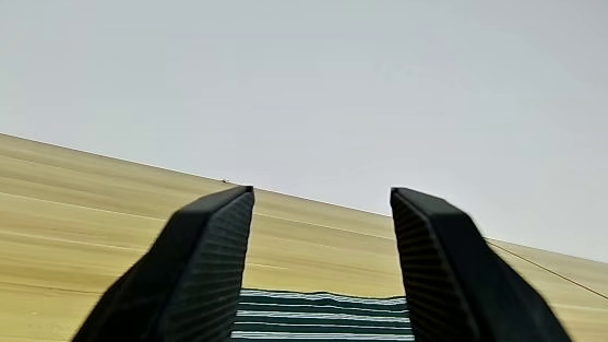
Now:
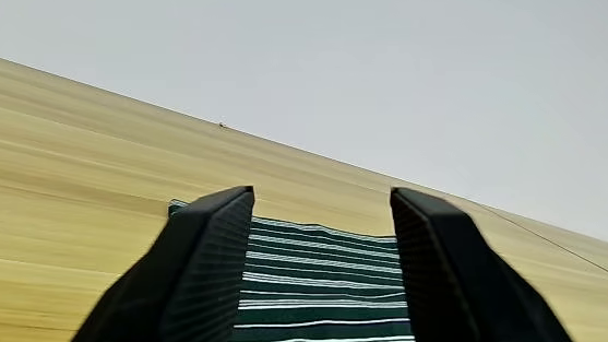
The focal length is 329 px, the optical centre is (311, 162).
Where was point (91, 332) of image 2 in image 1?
on the gripper
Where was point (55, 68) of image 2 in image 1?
[67, 142]
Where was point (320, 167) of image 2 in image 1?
[323, 218]
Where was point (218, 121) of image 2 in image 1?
[221, 178]
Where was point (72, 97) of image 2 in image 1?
[85, 174]
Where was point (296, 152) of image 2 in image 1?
[299, 202]
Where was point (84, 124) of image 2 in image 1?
[97, 203]
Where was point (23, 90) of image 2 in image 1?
[39, 173]
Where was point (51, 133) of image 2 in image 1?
[67, 221]
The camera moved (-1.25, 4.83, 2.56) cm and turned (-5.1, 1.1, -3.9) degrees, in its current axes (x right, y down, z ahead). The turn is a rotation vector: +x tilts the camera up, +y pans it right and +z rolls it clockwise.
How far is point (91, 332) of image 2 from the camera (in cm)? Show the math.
In image 1: it moves with the camera, so can't triangulate
Estimated depth ~ 5.0 cm
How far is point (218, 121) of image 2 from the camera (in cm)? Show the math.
In image 1: (221, 178)
Lens distortion: small
Corrected for the turn = (221, 178) rotated by (5.1, -1.1, 3.9) degrees = (214, 142)
Parallax in y = 142 - 121 = 21 px
Pixels from centre = 142 - 162 = -20 px
Depth = (focal length * move down - pixels from centre * move ahead) / parallax = (329 * 4.83 - (-20) * 2.56) / 21 = (1589.07 - (-51.2)) / 21 = 1640.27 / 21 = 78.1 cm
